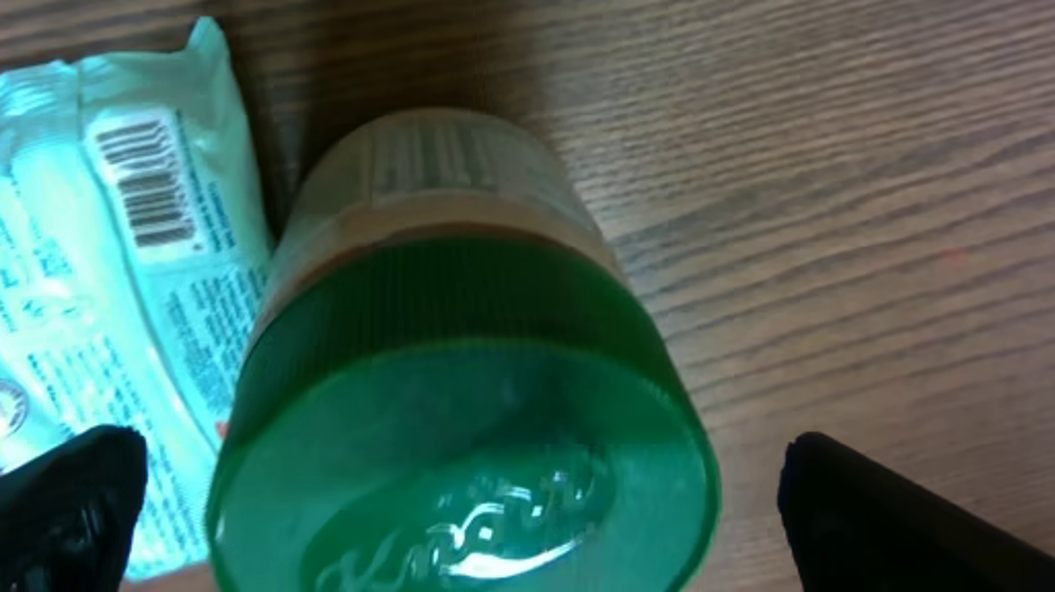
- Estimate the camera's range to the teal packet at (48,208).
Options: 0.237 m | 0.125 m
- 0.125 m
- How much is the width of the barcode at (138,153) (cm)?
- 1.3 cm
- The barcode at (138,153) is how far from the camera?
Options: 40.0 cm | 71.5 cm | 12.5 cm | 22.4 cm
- 12.5 cm
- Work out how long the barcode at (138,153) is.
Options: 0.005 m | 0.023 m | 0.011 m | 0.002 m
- 0.023 m
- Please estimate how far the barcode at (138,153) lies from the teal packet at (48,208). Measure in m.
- 0.020 m
